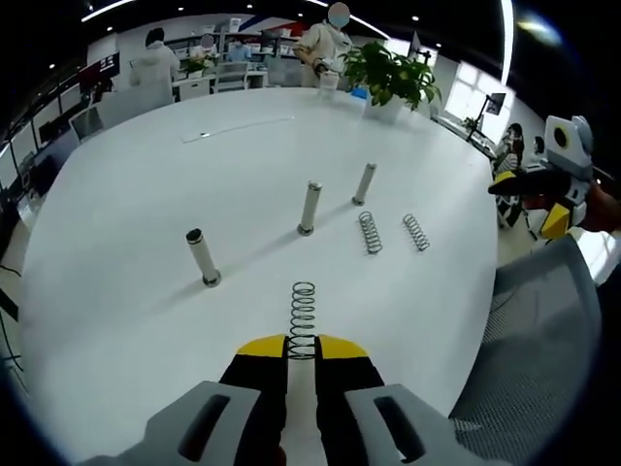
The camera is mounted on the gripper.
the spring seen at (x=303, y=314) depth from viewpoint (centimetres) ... 16
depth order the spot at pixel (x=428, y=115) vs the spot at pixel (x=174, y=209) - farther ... spot at pixel (x=428, y=115)
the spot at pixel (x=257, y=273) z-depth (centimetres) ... 17
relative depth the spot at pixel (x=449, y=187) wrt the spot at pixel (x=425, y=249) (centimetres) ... 14
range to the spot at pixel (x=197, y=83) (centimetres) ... 174
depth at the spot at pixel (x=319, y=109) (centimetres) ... 60
